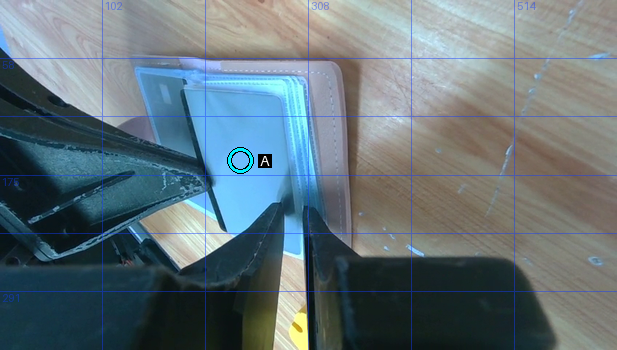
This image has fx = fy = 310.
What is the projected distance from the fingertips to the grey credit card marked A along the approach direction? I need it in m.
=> about 0.021 metres
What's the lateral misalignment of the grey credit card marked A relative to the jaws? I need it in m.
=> 0.026 metres left
